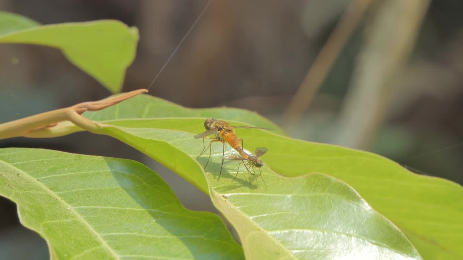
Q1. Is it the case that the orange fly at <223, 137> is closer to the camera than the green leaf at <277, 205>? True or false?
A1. False

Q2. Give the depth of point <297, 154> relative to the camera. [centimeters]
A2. 11.1

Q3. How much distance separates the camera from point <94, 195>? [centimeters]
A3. 9.1

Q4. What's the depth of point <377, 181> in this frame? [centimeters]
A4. 11.2

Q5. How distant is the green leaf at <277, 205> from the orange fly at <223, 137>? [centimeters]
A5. 3.0

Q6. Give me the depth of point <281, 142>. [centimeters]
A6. 10.9

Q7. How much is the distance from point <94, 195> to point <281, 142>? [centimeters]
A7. 3.7

